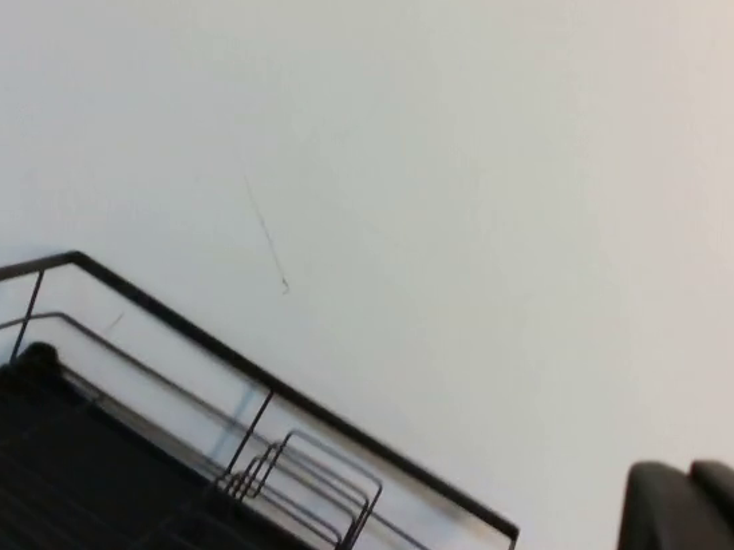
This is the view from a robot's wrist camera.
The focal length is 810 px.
(1) Check if the spot at [717, 499] is closer to camera than the spot at [694, 456].
Solution: yes
(2) Give the depth of the spot at [259, 495] relative to the camera. Use centimetres.
Solution: 56.1 cm from the camera.
(3) Quick sanity check: the spot at [271, 499] more than 100 cm out from the camera?
Solution: no
